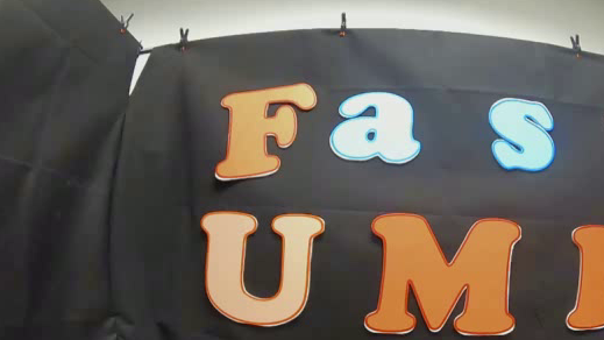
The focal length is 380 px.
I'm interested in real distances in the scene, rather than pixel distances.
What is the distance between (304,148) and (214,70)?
51.5 cm

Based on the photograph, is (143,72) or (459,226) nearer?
(459,226)

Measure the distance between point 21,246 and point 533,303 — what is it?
1.300 m

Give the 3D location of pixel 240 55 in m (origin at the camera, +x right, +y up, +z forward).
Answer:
(-0.223, 0.474, 1.277)

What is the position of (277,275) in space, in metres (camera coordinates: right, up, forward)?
(-0.066, -0.306, 0.924)

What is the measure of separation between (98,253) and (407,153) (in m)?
0.939

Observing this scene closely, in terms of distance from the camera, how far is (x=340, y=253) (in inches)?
36.06

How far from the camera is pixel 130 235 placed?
1028 mm

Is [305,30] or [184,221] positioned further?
[305,30]

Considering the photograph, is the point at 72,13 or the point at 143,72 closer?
the point at 72,13

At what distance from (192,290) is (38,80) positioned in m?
0.830

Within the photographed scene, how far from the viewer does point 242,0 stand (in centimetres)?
199.0

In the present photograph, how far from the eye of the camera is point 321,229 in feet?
3.104

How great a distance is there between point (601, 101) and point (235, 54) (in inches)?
50.47

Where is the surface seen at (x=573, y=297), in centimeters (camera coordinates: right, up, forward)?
(72.4, -35.5, 74.4)

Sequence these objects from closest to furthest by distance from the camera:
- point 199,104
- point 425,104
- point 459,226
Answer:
point 459,226
point 425,104
point 199,104

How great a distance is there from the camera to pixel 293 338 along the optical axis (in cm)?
85.8

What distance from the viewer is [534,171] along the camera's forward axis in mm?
901

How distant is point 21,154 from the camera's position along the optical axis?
2.503 ft

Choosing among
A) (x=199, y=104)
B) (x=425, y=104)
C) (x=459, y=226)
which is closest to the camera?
(x=459, y=226)

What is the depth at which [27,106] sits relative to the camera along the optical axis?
80.0 centimetres

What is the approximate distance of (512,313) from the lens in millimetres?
770

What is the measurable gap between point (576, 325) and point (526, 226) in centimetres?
35.0
